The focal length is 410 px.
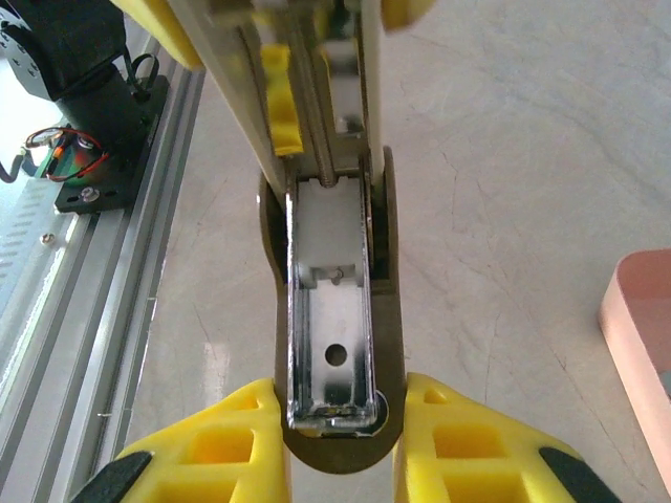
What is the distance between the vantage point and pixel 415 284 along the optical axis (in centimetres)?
27.4

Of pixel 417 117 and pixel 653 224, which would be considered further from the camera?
pixel 417 117

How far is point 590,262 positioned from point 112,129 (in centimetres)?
40.5

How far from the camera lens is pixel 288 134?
0.228 ft

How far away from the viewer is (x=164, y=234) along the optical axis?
1.086 feet

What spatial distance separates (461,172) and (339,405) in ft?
0.941

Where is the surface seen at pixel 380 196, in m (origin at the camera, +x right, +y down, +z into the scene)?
(0.010, -0.012, 0.086)

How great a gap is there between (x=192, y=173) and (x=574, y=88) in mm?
356

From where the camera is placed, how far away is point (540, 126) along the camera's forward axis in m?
0.349

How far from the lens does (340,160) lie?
7.9cm

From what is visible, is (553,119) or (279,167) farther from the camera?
(553,119)

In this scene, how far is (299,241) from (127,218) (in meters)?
0.313

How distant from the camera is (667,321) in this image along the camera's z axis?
235 mm

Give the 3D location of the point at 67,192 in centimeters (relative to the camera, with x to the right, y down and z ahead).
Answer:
(-23.3, -5.4, 36.2)

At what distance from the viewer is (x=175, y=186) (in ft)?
1.191

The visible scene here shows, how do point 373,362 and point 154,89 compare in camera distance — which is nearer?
point 373,362

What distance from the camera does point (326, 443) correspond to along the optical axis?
0.080 m

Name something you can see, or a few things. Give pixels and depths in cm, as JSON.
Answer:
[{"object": "opened stapler", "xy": [390, 246], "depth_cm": 8.7}, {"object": "channel", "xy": [330, 304], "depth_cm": 8.2}]
